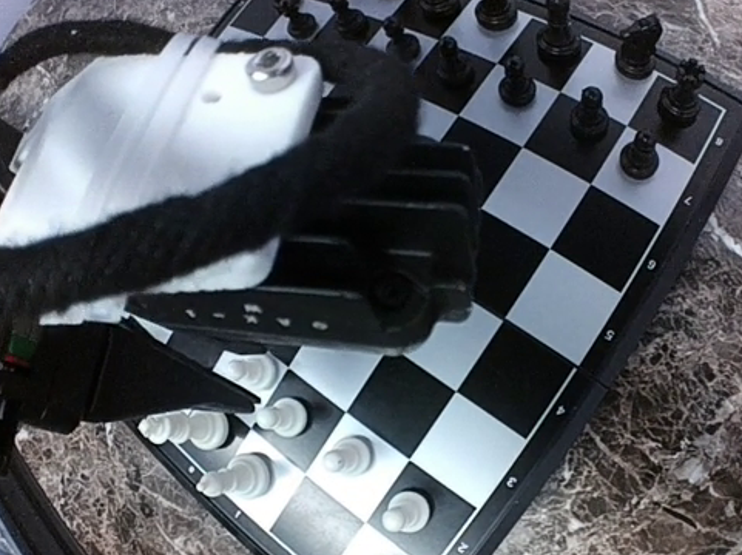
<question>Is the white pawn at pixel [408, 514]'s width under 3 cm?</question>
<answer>Yes</answer>
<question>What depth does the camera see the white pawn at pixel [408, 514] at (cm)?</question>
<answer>18.8 cm</answer>
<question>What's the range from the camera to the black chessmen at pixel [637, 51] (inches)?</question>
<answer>7.0 in</answer>
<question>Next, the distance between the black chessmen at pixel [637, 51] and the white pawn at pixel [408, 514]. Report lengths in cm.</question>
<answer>20.3 cm</answer>
